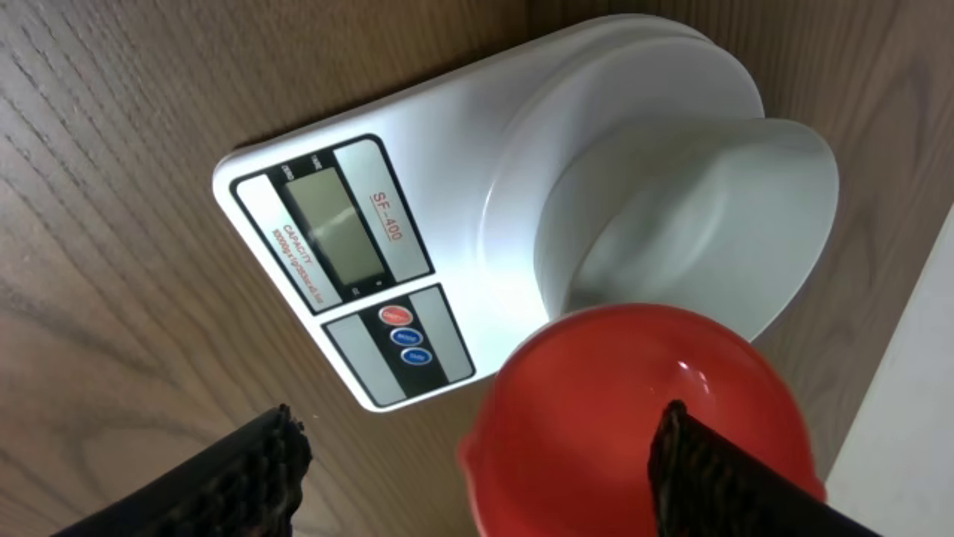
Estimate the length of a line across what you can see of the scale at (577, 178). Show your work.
Actual size ≈ 20.1 cm
Opposite edges: (298, 317), (807, 128)
Size in the image = sqrt((807 - 298)^2 + (317 - 128)^2) = 543 px
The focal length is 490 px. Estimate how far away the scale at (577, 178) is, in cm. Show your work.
Depth = focal length * actual size / size in the image = 490 * 20.1 / 543 = 18.1 cm
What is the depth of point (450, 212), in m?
0.194
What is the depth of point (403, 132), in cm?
17.0
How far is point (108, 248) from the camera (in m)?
0.177
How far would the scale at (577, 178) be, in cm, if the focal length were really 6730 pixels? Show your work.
Depth = focal length * actual size / size in the image = 6730 * 20.1 / 543 = 249.1 cm
